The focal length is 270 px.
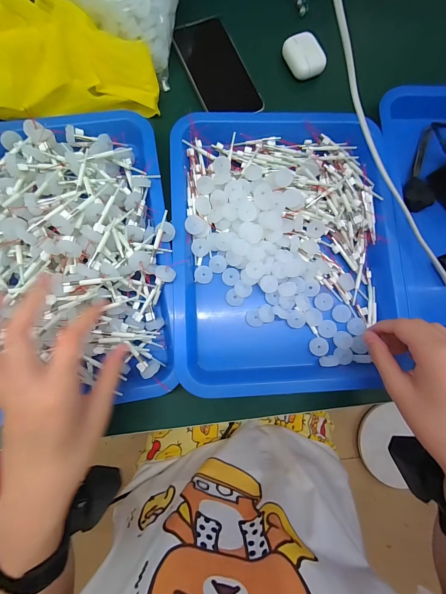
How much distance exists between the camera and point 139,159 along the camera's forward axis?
33.3 cm

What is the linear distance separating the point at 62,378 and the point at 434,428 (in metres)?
0.27

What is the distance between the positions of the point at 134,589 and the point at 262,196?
1.275 ft

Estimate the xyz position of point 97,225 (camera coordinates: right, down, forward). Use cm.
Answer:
(-12.1, -6.9, 25.7)

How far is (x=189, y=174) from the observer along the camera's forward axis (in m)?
0.32

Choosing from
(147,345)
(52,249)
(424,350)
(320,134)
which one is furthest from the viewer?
(320,134)

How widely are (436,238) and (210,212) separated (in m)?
0.31

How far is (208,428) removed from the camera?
1.480 feet

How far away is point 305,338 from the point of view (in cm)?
31.9

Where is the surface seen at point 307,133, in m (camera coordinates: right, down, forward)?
(0.107, -0.208, 0.338)

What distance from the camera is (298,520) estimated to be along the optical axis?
0.32 meters

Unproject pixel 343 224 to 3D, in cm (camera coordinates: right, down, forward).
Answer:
(14.3, -8.7, 31.7)

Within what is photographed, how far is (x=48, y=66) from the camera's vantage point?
0.30 meters

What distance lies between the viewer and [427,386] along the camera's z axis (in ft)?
0.69

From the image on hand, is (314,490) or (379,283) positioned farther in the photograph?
(314,490)

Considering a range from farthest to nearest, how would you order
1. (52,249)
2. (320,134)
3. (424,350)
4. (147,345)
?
(320,134) → (147,345) → (52,249) → (424,350)

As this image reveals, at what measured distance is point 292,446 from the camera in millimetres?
436

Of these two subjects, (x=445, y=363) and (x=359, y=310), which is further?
(x=359, y=310)

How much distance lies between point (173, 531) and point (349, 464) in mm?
1151

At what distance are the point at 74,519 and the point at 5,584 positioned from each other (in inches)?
1.98

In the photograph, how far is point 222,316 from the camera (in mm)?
319

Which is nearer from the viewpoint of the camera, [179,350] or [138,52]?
[179,350]

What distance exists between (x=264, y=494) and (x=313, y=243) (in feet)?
1.09
